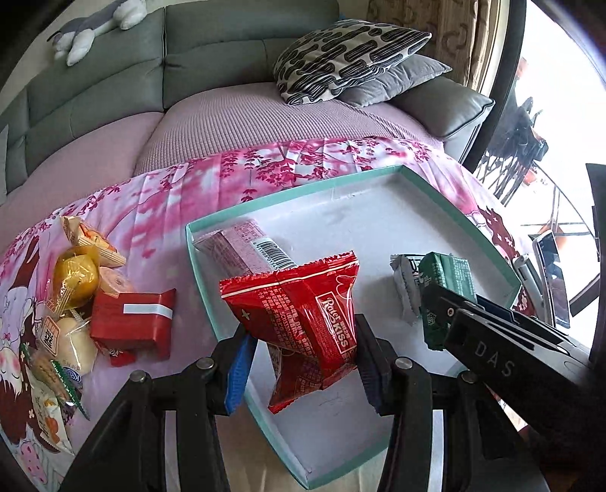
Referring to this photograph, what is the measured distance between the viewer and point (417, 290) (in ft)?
0.557

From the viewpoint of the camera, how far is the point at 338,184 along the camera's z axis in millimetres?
262

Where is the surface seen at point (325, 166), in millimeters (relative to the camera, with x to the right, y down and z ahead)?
(34, -136, 318)

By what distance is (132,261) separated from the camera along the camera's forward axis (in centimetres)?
20.3

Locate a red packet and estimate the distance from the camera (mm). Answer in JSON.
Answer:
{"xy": [303, 314], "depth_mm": 96}

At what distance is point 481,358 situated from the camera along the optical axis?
0.199 feet

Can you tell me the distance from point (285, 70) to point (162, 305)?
0.607 metres

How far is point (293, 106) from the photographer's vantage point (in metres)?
0.452

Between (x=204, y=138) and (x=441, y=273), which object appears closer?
(x=441, y=273)

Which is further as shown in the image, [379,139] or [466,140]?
[466,140]

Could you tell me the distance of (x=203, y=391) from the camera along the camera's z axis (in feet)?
0.200

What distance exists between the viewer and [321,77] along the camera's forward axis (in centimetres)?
42.1

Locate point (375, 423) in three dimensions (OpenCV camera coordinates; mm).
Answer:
(55, 121, 135)

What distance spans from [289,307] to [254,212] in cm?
15.5

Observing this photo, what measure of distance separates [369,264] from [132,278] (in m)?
0.242

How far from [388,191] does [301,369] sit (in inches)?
10.63

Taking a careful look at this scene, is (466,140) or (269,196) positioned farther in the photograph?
(466,140)

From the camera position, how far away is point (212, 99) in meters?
0.516
